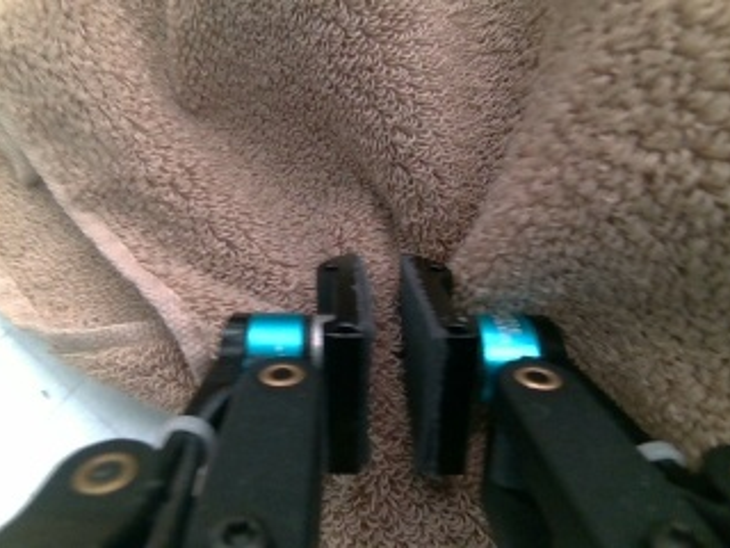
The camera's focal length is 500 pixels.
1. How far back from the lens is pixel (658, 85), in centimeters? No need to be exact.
It's roughly 7 centimeters from the lens.
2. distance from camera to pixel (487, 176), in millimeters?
That's 108 millimeters.
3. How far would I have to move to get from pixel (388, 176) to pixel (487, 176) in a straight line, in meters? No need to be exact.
Close to 0.02 meters.
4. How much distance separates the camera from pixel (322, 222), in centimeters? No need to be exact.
13 centimeters from the camera.
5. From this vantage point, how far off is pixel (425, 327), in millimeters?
The camera is 85 millimeters from pixel (425, 327).
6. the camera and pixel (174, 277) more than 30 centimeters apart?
No.
